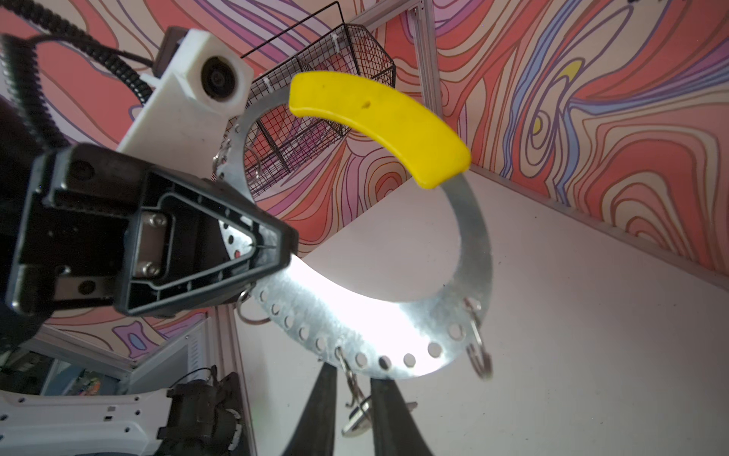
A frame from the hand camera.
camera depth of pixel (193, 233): 5 inches
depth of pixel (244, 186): 5 inches
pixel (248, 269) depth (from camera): 4 inches
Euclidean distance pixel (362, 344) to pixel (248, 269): 2 inches
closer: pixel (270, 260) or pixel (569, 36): pixel (270, 260)
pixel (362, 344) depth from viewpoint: 3 inches
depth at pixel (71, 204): 4 inches
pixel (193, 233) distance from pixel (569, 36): 23 inches
